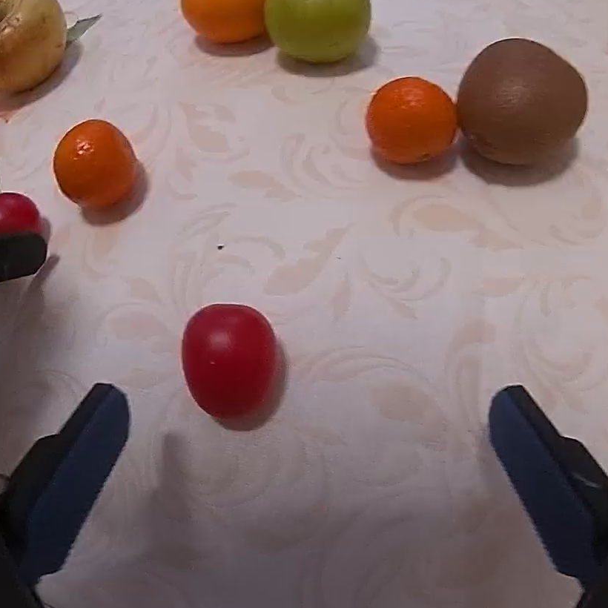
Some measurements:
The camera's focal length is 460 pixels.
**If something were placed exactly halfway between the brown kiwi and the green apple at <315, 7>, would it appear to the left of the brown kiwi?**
Yes

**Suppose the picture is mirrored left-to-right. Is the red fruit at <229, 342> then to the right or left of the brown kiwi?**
Right

